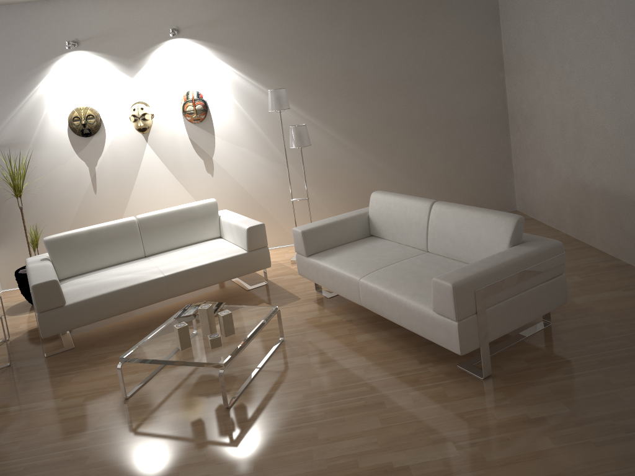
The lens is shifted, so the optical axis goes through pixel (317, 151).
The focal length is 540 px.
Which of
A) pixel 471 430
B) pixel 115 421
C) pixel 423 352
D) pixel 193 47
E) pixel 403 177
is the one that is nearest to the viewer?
pixel 471 430

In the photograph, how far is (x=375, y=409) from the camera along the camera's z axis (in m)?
2.76

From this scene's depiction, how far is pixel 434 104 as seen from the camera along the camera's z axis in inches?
227

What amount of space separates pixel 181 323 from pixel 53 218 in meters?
2.99

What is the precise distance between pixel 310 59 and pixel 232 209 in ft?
5.76

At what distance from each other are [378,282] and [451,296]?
0.71 m

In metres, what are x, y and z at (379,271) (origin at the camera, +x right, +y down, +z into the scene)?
(0.41, 0.79, 3.59)

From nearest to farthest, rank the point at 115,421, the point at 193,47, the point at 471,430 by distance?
the point at 471,430, the point at 115,421, the point at 193,47

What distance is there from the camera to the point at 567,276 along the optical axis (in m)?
4.08

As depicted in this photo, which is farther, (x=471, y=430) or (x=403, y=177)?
(x=403, y=177)

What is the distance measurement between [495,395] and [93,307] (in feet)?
9.01

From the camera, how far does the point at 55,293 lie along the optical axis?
3.75 m

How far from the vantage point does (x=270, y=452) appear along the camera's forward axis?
2.55m

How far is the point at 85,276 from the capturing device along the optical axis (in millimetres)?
4330

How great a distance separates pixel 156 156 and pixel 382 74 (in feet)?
8.14

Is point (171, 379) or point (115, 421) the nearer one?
point (115, 421)

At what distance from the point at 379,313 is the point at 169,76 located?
3300 mm

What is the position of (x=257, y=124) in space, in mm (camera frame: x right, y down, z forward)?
(-617, -271, 5597)

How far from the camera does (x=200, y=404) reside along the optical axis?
3.02 m

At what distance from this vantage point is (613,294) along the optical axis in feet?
12.1

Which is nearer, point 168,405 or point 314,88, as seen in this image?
point 168,405

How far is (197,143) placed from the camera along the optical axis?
5.56 metres

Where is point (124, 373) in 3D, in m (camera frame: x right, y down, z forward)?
(-1.24, 1.43, 3.49)
